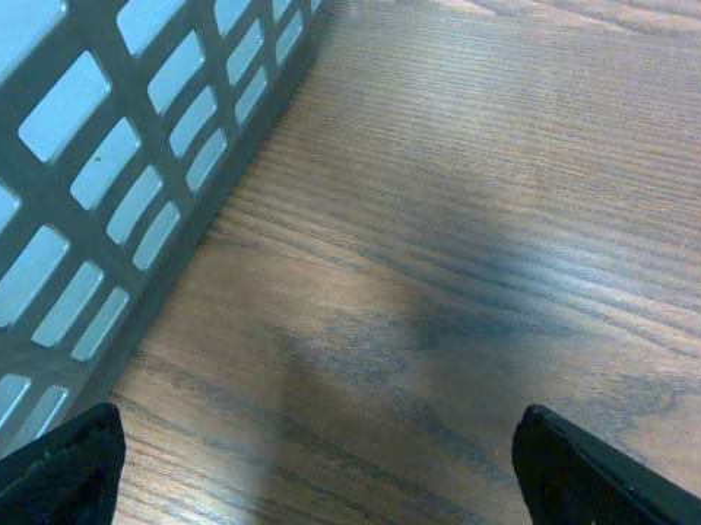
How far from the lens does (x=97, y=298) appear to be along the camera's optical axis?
0.156 m

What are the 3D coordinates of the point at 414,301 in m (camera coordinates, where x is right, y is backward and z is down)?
(0.026, -0.203, 0.016)

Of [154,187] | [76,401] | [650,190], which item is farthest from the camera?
[650,190]

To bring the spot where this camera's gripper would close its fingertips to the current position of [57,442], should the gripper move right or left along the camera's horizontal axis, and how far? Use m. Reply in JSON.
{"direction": "left", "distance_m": 0.039}

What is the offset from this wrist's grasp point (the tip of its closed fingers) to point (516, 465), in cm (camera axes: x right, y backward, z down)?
(4.2, -0.3, 0.7)

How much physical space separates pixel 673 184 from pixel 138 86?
0.748ft

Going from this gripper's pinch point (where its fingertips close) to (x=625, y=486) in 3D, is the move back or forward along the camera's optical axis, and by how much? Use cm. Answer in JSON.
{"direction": "back", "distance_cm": 2.9}

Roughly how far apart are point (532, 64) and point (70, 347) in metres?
0.255

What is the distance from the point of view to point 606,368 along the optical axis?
0.190 m

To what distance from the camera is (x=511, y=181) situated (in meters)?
0.227

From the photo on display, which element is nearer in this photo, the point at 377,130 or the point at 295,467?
the point at 295,467

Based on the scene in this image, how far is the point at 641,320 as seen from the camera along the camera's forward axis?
19.8 cm

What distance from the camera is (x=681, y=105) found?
0.244m

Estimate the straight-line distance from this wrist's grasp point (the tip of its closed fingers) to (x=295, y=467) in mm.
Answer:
93

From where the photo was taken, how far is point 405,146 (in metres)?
0.237

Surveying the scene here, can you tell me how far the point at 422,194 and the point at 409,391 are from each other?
9.1 cm

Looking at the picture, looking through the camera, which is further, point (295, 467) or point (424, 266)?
point (424, 266)

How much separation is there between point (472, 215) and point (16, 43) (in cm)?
29.6

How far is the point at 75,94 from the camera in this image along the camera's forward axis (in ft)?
0.826

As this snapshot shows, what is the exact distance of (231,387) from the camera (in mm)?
188

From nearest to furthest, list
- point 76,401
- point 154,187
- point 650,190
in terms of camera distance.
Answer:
point 76,401, point 154,187, point 650,190

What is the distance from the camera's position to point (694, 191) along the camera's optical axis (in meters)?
0.223

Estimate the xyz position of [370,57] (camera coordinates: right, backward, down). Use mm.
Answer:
(10, -264, -114)

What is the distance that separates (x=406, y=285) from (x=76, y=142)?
0.136 meters

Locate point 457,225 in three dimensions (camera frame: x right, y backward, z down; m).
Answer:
(0.048, -0.218, -0.017)

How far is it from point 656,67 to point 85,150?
27.3 cm

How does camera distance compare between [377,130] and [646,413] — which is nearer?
[646,413]
